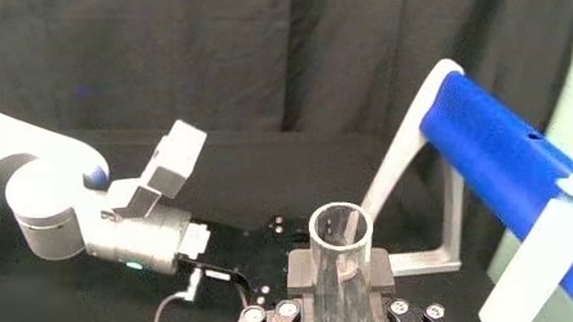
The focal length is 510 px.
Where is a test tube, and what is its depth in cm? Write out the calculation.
Position in the image: (340, 225)
Endpoints: (314, 285), (368, 285)
Span in pixels = 368 - 314 = 54 px
Actual span ≈ 1.7 cm
Distance from the camera = focal length * actual span / span in pixels = 510 * 1.7 / 54 = 16.1 cm
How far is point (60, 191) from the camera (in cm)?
42.4
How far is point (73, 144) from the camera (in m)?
0.47
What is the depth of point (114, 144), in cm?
81.7
